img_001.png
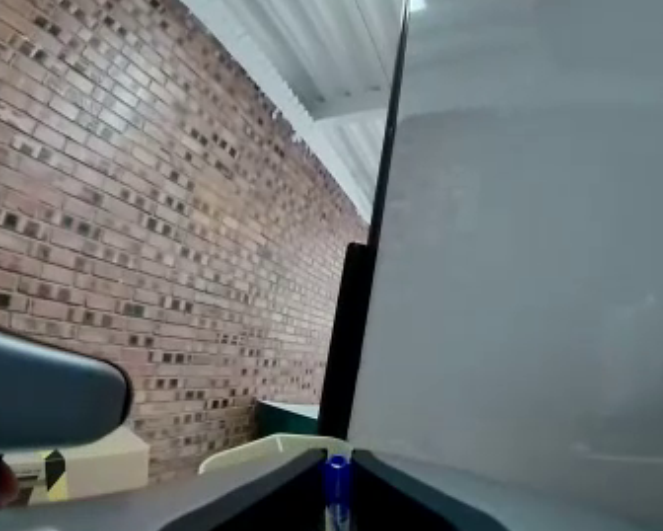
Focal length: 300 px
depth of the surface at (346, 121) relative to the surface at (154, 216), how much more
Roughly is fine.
1.2 meters

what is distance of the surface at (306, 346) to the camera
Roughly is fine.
2.4 meters

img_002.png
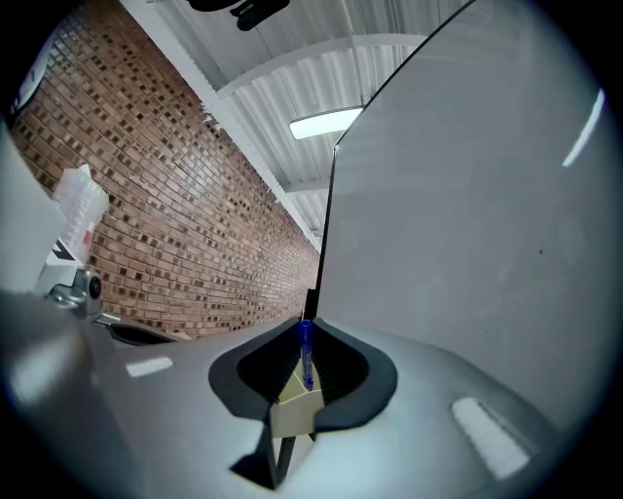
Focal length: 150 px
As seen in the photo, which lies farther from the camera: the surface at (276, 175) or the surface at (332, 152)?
the surface at (276, 175)

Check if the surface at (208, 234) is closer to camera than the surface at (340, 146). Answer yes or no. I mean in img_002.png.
no

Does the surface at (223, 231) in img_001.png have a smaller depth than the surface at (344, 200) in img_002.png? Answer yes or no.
no

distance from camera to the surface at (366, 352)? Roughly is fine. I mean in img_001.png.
0.2 meters

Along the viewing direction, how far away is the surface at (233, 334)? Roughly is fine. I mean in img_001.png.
1.7 meters

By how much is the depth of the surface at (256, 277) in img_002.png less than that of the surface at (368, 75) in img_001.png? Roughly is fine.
0.3 meters

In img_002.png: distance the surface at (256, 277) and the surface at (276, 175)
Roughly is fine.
1.8 meters

